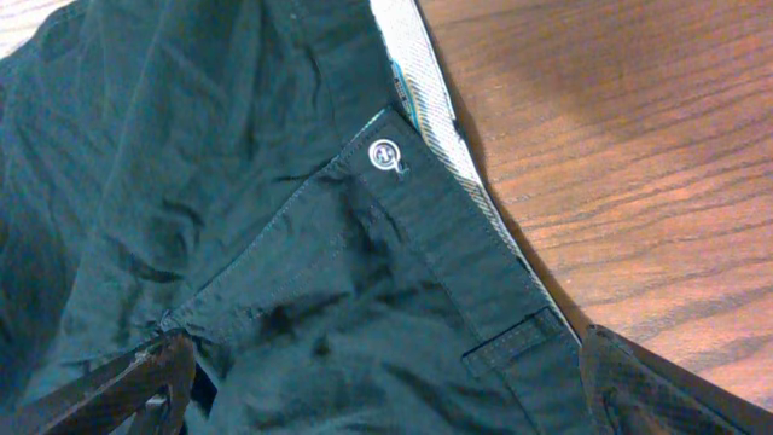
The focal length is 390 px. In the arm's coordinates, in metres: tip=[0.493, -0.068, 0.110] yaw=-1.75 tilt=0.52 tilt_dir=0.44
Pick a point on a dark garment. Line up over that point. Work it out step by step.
Dark garment: at (208, 216)
Spot straight below the gripper: (453, 280)
Gap right in the image ~ -0.162 m
Gap up in the image ~ 0.032 m
Image right, in the arm's axes = (cos(yaw), sin(yaw)) = (cos(-1.75), sin(-1.75)) = (-0.178, -0.984)
Image up, in the arm's axes = (-sin(yaw), cos(yaw)) = (0.984, -0.178)
Move = gap right * image right + gap up * image up = -0.162 * (-0.178, -0.984) + 0.032 * (0.984, -0.178) = (0.060, 0.154) m
Target = tip + move = (0.493, -0.068) + (0.060, 0.154) = (0.553, 0.086) m
Length of the move = sqrt(0.060**2 + 0.154**2) = 0.165 m
Already lined up (within 0.02 m)? 0.165 >= 0.02, so no
